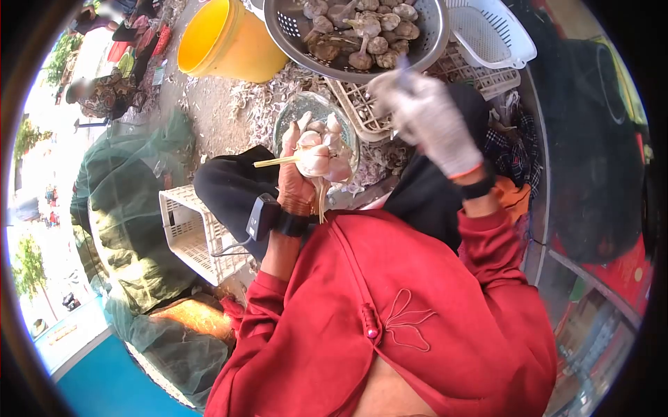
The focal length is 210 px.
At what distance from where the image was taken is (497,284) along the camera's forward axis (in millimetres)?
212

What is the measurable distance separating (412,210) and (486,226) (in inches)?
5.75

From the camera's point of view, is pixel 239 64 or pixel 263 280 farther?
pixel 239 64

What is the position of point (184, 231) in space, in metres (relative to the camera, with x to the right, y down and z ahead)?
(-0.938, 0.114, 1.097)

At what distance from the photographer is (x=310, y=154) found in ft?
0.931

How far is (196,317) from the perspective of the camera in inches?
44.30

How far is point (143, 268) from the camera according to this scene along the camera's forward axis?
35.65 inches

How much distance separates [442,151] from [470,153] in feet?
0.106

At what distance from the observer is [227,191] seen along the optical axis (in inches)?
16.02

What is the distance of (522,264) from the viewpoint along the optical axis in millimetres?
631

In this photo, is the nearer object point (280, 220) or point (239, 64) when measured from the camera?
point (280, 220)

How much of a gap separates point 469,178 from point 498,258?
0.133 metres

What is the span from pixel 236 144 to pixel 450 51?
0.976 m

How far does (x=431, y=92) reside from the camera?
0.610 feet

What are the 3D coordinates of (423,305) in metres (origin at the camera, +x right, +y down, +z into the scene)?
(0.096, 0.100, 0.201)

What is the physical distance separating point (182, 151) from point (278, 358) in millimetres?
1486

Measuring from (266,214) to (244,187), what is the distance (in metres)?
0.168

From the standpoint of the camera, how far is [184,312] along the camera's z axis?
1076 mm

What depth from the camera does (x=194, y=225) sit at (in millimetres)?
1201

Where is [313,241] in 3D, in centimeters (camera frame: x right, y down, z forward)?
(-3.3, 4.7, 34.2)
